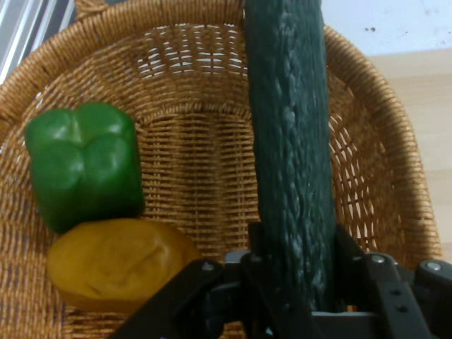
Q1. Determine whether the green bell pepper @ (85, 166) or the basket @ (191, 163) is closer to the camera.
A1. the green bell pepper

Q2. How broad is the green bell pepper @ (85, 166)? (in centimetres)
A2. approximately 6.0 cm

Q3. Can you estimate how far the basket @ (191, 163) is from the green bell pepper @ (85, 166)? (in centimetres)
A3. approximately 9.0 cm

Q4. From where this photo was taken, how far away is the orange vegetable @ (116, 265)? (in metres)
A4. approximately 0.232 m

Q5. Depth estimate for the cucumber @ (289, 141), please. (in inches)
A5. approximately 5.7 in

